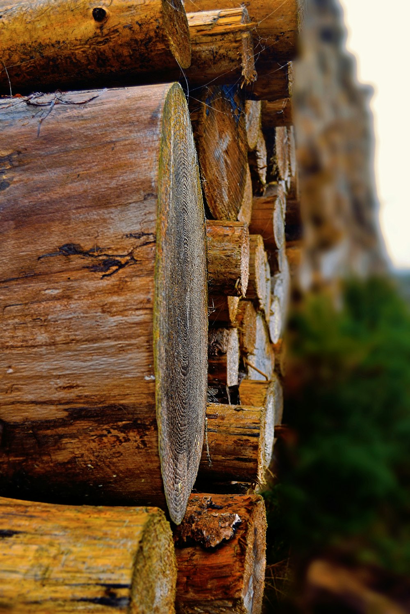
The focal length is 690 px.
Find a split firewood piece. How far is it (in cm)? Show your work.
Pixel: (221, 149)
Edge pixels: (216, 86), (226, 219)
Size in the image = √((226 − 216)² + (219 − 86)²) = 133 px
Real size ≈ 17.3 cm
Distance from the camera = focal length × real size / size in the image = 690 × 17.3 / 133 = 89.8 cm
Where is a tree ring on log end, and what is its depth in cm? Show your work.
Pixel: (178, 308)
Edge pixels: (175, 83), (178, 522)
Size in the image = √((178 − 175)² + (522 − 83)²) = 439 px
Real size ≈ 40.8 cm
Distance from the camera = focal length × real size / size in the image = 690 × 40.8 / 439 = 64.1 cm
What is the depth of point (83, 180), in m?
0.59
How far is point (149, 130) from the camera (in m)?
0.59
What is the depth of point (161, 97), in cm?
60.8
